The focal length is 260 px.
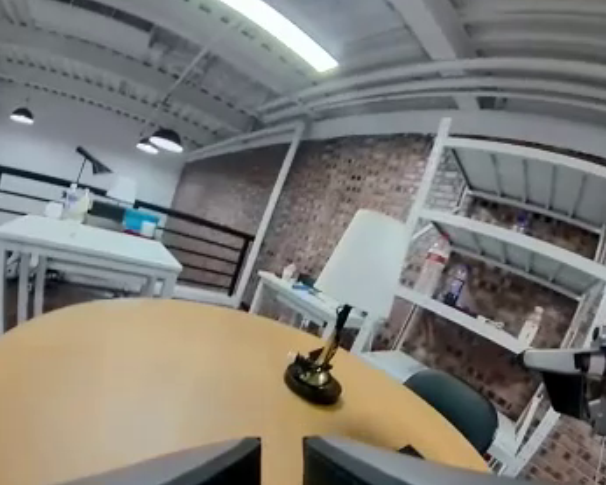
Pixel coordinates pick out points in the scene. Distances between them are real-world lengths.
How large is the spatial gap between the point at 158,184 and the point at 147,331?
513.1cm

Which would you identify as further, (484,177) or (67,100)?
(67,100)

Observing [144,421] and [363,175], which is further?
[363,175]

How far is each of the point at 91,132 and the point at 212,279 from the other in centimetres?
352.4

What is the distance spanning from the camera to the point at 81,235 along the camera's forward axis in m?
1.018

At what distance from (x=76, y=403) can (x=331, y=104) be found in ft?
9.833

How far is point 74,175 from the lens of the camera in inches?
147.92

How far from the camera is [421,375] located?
100.4 cm

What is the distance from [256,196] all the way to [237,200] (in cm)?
51.7

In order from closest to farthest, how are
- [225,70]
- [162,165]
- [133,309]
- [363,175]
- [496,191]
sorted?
[133,309] < [496,191] < [363,175] < [225,70] < [162,165]

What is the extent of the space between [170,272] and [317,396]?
92.2 cm

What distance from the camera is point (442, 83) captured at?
1784 mm

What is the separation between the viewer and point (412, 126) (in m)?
2.305

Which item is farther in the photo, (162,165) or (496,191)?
(162,165)

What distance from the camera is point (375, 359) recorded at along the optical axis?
1333mm

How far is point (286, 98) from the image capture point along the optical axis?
290.2cm

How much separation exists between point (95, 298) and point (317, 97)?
9.933ft

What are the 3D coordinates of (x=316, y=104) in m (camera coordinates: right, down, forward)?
(0.152, -1.476, 2.781)

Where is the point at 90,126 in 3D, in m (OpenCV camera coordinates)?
(-3.593, -2.230, 3.796)

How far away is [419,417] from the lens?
1.781 ft

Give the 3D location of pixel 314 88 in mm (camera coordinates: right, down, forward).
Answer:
(128, -1527, 2550)

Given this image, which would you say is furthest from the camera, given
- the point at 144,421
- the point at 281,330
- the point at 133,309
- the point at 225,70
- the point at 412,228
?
the point at 225,70

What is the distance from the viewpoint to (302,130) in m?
3.225
